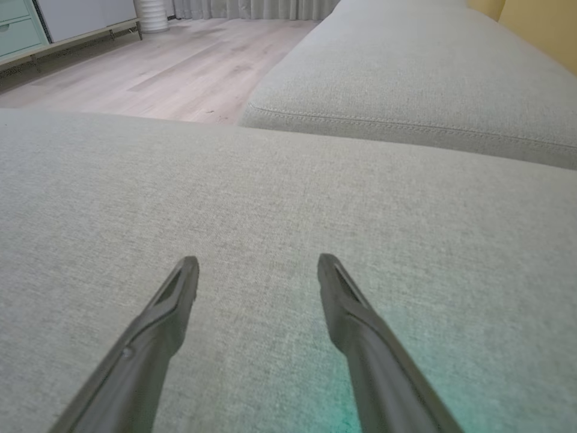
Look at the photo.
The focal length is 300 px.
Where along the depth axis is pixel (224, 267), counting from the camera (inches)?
5.4 inches.

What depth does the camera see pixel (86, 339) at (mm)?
106 millimeters.

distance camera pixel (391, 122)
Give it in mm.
408 millimeters.

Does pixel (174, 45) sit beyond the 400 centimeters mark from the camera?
No.

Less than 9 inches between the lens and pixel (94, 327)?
Yes.

